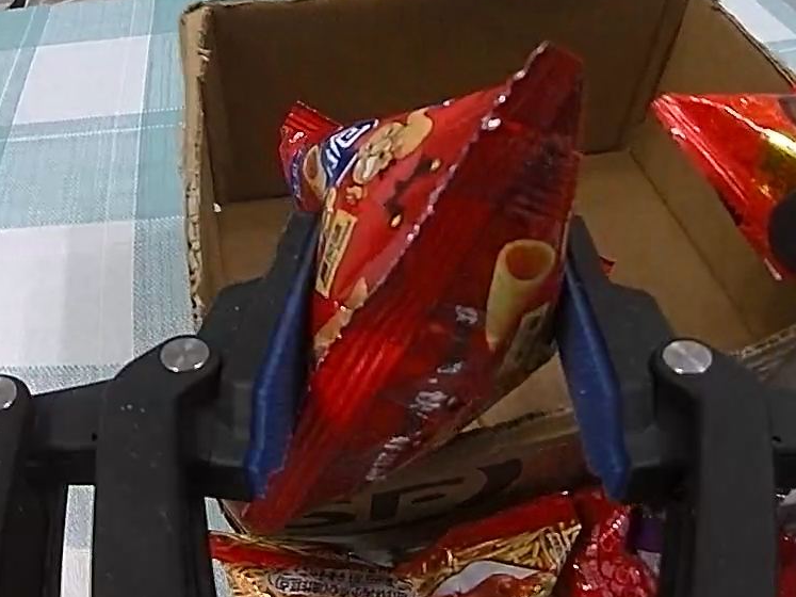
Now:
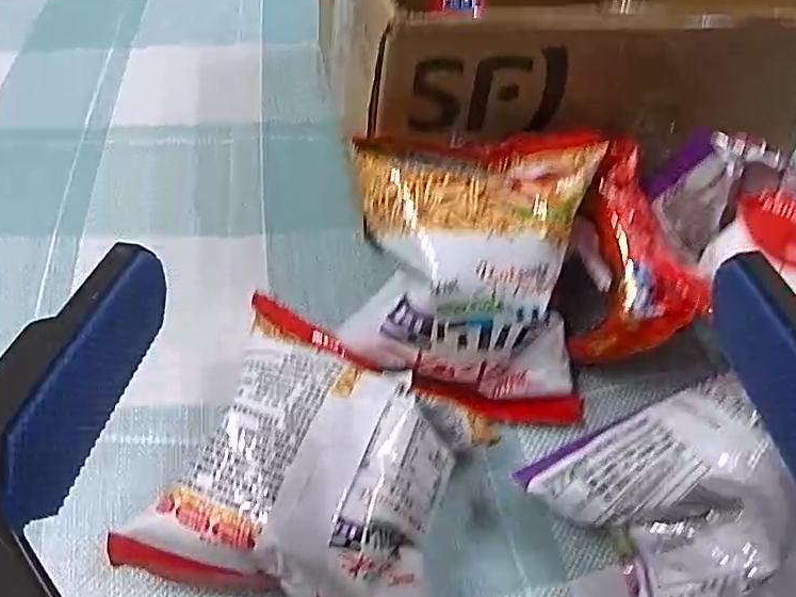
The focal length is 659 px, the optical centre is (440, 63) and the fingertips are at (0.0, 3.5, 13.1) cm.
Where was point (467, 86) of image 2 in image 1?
[362, 506]
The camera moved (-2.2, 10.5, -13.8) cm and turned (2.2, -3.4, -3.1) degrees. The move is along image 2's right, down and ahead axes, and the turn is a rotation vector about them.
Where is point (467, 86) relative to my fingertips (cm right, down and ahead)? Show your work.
Same point in image 1: (362, 506)
Lens distortion: too large to triangulate
Estimated depth ≈ 26.5 cm
Right of the camera = (x - centre x) × depth / focal length = (467 - 440) × 26.5 / 659 = 1.1 cm
Down from the camera = (y - centre y) × depth / focal length = (86 - 63) × 26.5 / 659 = 0.9 cm
Offset = (right, down, depth) - fingertips = (1.1, 0.9, 26.5) - (0.0, 3.5, 13.1) = (1.1, -2.6, 13.4) cm
Is that point where the fingertips would close? no
